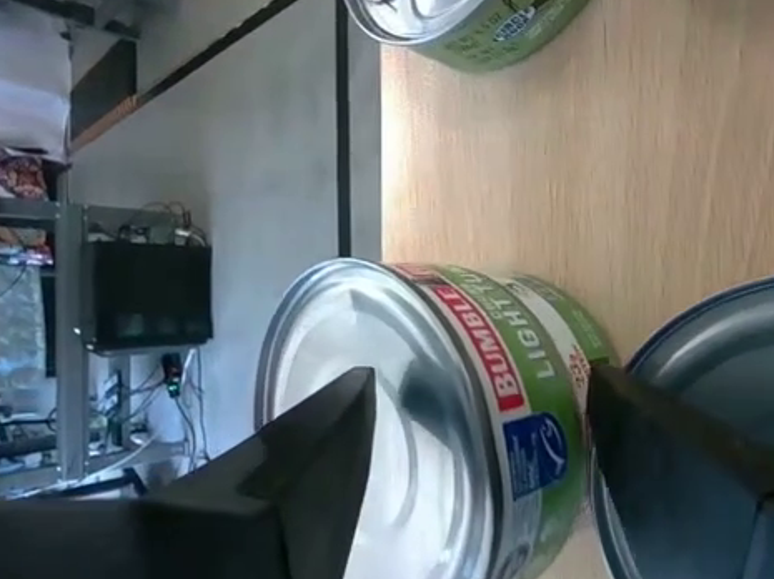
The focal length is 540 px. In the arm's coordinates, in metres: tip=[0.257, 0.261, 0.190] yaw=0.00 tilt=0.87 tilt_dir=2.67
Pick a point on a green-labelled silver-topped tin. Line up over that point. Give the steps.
Green-labelled silver-topped tin: pixel (436, 430)
Spot straight below the gripper: (489, 393)
Offset right in the picture ≈ -0.003 m
Offset up in the picture ≈ -0.006 m
Picture right, in the arm's axes = (cos(yaw), sin(yaw)) = (cos(0.00), sin(0.00)) = (1.000, 0.000)
Picture up, in the arm's axes = (-sin(yaw), cos(yaw)) = (0.000, 1.000)
Move = offset right × picture right + offset up × picture up = -0.003 × (1.000, 0.000) + (-0.006) × (0.000, 1.000) = (-0.003, -0.006) m
Goal = tip + move = (0.257, 0.261) + (-0.003, -0.006) = (0.254, 0.255) m
Length of the move = √((-0.003)² + (-0.006)²) = 0.007 m
Already lined up (within 0.02 m)? 0.007 < 0.02, so yes
